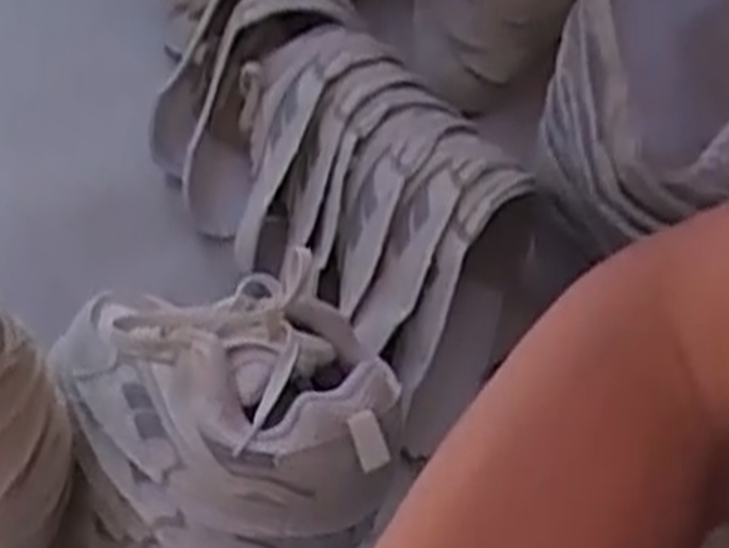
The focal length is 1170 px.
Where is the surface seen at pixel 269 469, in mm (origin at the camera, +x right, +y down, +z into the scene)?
(-49, 100, 591)

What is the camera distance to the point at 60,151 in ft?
3.53

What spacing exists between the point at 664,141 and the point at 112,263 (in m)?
0.51

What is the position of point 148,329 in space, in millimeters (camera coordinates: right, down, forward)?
(-119, 30, 640)

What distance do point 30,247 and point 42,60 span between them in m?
0.17

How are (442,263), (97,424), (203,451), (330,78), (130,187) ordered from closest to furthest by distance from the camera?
1. (203,451)
2. (97,424)
3. (442,263)
4. (330,78)
5. (130,187)

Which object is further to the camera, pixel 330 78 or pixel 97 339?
pixel 330 78

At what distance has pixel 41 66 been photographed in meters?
1.10

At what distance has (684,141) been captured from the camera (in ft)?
2.95

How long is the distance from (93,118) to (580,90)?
43.4 centimetres

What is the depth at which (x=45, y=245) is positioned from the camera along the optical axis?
3.634 feet

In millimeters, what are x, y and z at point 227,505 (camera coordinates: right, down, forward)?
(-73, 123, 613)

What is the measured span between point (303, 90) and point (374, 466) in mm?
408

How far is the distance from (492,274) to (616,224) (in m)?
0.11

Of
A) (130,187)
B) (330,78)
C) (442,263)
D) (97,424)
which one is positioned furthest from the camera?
(130,187)

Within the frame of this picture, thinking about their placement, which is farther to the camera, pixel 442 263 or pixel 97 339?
pixel 442 263

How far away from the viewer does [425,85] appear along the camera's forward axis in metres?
1.01

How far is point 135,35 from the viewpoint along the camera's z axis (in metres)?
1.07

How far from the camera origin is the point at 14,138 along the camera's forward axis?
3.610 ft

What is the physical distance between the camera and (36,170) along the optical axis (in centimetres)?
109.4

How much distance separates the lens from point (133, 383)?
0.66 meters

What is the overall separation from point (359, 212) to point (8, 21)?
0.43 meters
